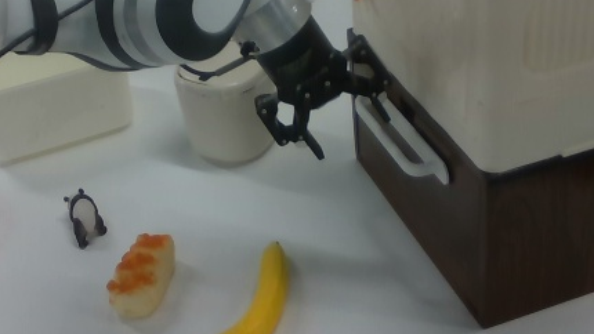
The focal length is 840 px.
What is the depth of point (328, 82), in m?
0.887
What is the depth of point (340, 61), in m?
0.886
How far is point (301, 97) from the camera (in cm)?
89.4
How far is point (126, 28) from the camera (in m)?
0.752
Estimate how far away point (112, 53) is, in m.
0.790
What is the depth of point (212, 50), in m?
0.751
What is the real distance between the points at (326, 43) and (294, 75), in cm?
4.9
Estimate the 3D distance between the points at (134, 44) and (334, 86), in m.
0.239
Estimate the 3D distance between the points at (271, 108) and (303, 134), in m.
0.048
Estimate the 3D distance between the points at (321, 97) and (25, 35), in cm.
32.7
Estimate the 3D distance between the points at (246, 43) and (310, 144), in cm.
16.4
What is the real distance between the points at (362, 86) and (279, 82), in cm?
9.6
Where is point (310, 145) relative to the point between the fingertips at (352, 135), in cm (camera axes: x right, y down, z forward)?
-5.0, 1.0, -1.3
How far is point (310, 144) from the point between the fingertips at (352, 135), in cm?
5.3
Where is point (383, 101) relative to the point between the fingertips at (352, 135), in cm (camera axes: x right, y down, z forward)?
3.0, -3.9, -2.9
